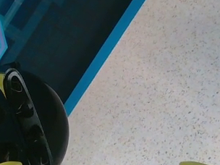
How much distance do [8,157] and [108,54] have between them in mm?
602

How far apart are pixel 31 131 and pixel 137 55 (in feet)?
1.599

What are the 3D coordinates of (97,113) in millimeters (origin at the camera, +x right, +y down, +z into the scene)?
(-28, 67, 608)

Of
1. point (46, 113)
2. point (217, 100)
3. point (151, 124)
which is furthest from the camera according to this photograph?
point (151, 124)

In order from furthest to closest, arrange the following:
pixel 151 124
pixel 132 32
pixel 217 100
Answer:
pixel 132 32
pixel 151 124
pixel 217 100

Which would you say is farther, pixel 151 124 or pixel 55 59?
pixel 55 59

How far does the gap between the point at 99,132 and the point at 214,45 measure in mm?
272

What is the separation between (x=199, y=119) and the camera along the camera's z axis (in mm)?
409

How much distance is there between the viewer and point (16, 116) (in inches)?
5.04

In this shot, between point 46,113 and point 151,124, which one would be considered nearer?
point 46,113

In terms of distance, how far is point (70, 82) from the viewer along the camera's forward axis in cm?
76.0

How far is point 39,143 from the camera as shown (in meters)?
0.125

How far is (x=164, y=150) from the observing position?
0.428 metres

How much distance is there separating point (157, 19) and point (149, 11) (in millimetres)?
51

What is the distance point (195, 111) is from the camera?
1.374 feet

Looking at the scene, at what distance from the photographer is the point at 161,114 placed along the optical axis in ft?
1.535

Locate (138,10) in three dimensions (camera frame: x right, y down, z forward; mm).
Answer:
(71, -180, 703)

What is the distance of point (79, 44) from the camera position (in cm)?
73.5

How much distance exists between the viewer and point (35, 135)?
0.409ft

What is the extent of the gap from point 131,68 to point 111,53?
0.107 m

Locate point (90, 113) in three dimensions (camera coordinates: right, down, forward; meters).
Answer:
(-0.043, 0.067, 0.627)

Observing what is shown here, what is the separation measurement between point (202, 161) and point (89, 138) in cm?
26.8

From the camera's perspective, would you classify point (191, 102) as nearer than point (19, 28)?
Yes
